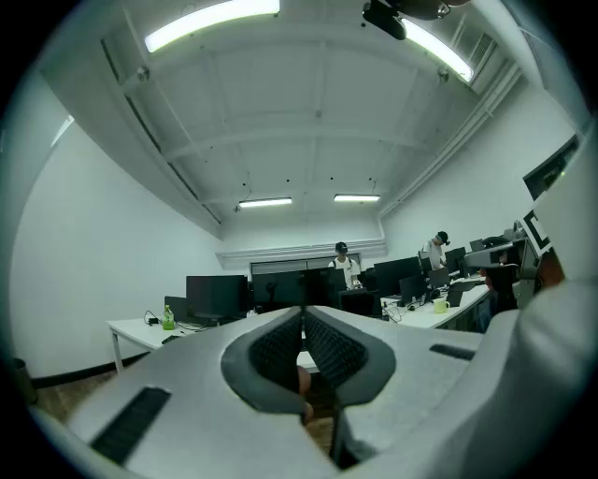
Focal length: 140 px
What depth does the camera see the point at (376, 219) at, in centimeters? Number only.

448.2

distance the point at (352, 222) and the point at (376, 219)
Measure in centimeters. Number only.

89.0

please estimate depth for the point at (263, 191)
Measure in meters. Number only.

3.465

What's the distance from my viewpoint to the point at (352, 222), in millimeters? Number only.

4445

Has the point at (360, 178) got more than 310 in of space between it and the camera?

No.

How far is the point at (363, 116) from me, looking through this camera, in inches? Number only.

73.0

